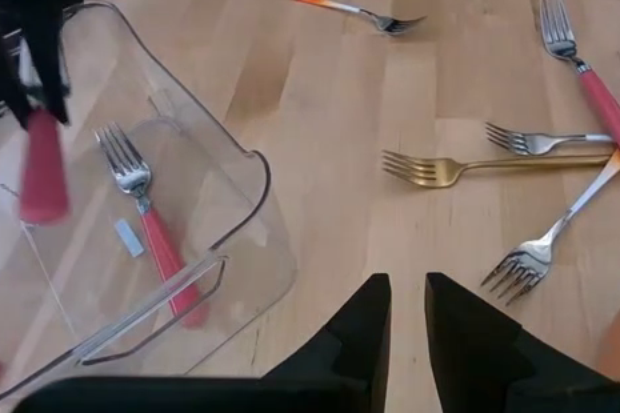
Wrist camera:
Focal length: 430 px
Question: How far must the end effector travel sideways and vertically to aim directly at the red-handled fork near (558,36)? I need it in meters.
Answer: The offset is 0.166m right and 0.075m up.

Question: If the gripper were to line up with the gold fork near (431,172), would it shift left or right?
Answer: Right, that's it.

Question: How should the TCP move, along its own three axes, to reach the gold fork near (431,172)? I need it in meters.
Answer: Move the gripper 0.039m right, 0.027m down and 0.225m forward.

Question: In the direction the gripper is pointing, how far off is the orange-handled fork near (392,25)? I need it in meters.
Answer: Roughly 0.372m.

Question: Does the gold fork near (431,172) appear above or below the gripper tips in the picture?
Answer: The gold fork near (431,172) appears above the gripper tips in the picture.

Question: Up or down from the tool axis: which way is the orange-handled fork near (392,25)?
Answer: It's up.

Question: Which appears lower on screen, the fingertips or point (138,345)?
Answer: Point (138,345) is lower in the picture.

